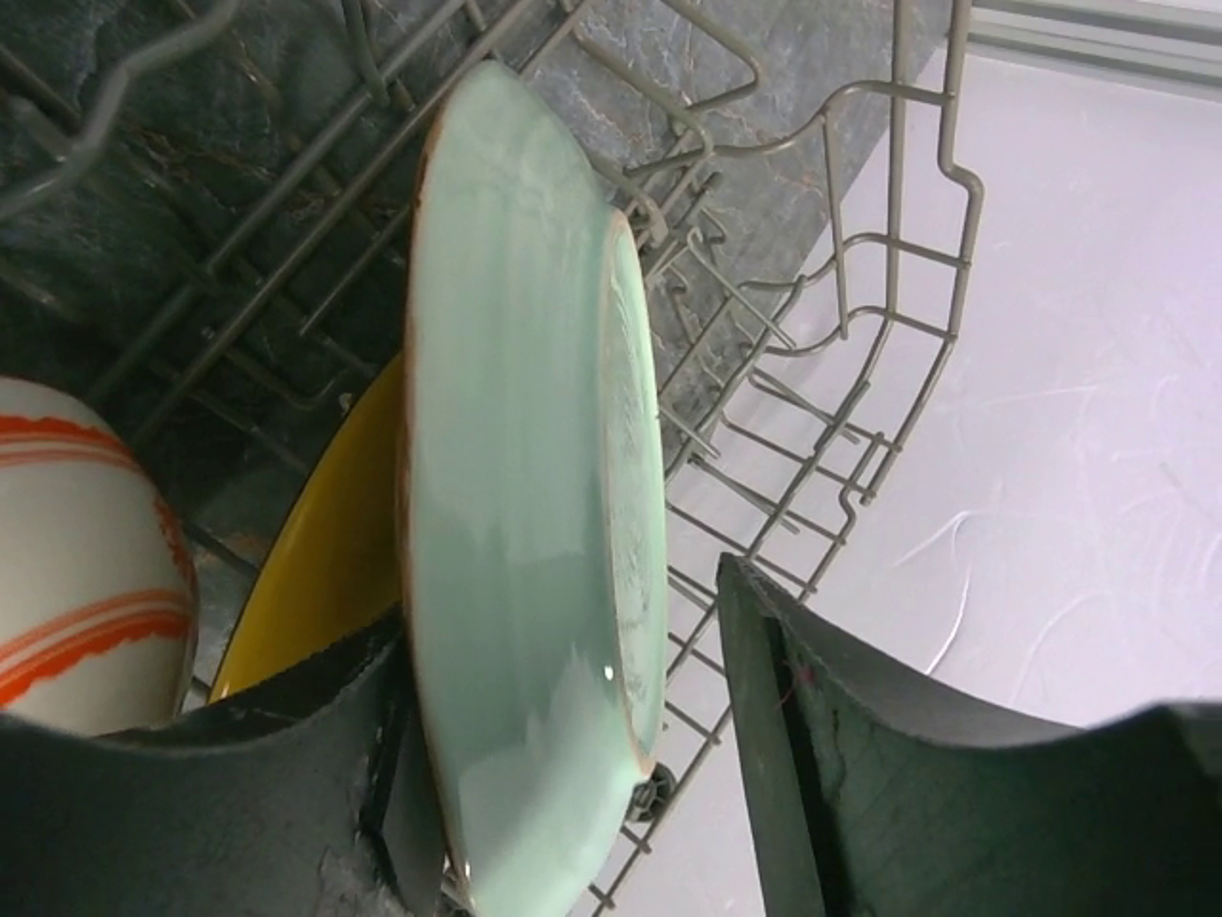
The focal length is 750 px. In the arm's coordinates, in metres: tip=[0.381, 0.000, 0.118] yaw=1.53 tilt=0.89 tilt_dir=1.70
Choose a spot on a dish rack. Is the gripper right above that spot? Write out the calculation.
Dish rack: at (210, 363)
Going straight down, the gripper lands at: (299, 374)
Error right in the image ~ -0.022 m
Error up in the image ~ 0.016 m
Image right, in the arm's axes = (cos(yaw), sin(yaw)) = (cos(1.53), sin(1.53)) = (0.041, 0.999)
Image up, in the arm's axes = (-sin(yaw), cos(yaw)) = (-0.999, 0.041)
Move = error right * image right + error up * image up = -0.022 * (0.041, 0.999) + 0.016 * (-0.999, 0.041) = (-0.017, -0.021) m
New position = tip + move = (0.381, 0.000) + (-0.017, -0.021) = (0.364, -0.021) m
Distance to move = sqrt((-0.017)**2 + (-0.021)**2) = 0.027 m
Lined up (within 0.02 m)? 0.027 >= 0.02, so no
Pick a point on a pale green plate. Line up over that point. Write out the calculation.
Pale green plate: at (531, 469)
Going straight down, the gripper lands at: (299, 374)
Error right in the image ~ -0.025 m (measured parallel to the ground, though from here the point appears right of the landing spot)
Error up in the image ~ 0.049 m (measured parallel to the ground, though from here the point appears below the landing spot)
Image right, in the arm's axes = (cos(yaw), sin(yaw)) = (cos(1.53), sin(1.53)) = (0.041, 0.999)
Image up, in the arm's axes = (-sin(yaw), cos(yaw)) = (-0.999, 0.041)
Move = error right * image right + error up * image up = -0.025 * (0.041, 0.999) + 0.049 * (-0.999, 0.041) = (-0.050, -0.023) m
New position = tip + move = (0.381, 0.000) + (-0.050, -0.023) = (0.331, -0.023) m
Distance to move = sqrt((-0.050)**2 + (-0.023)**2) = 0.055 m
Lined up before the move (within 0.02 m)? 0.055 >= 0.02, so no
